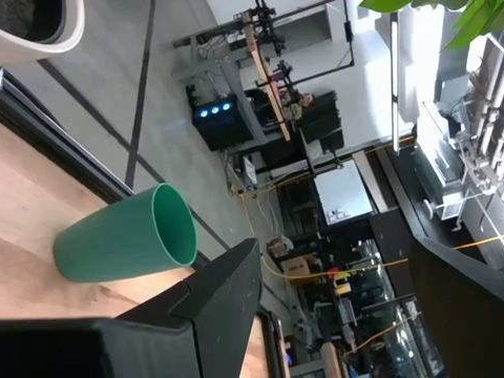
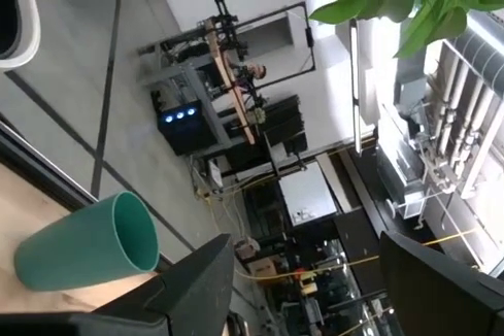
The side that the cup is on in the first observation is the left.
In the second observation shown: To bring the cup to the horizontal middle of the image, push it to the right.
